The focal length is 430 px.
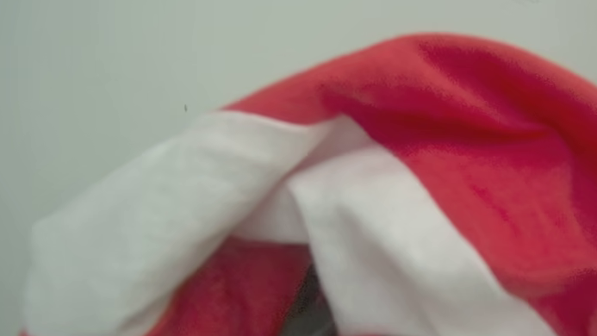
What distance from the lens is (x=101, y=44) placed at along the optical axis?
562 millimetres

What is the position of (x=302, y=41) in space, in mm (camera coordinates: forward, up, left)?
(560, 157, -7)

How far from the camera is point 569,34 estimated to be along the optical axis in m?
0.55

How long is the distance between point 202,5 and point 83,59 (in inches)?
6.24

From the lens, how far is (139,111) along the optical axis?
57.9 cm

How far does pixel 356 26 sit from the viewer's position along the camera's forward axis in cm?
55.4

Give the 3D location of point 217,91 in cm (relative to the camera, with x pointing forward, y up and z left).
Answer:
(57.3, 9.5, 10.0)

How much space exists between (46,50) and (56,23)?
3.4 centimetres

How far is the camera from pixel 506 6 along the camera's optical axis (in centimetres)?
54.5

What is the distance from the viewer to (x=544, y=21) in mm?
547

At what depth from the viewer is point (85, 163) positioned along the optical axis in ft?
1.95

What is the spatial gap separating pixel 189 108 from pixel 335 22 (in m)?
0.21

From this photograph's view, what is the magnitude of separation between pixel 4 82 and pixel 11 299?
30.0 cm

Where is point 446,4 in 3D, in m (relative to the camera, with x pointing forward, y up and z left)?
(0.547, 0.208, -0.189)

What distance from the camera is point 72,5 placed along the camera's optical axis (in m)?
0.55

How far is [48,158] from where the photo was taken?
59.1 cm
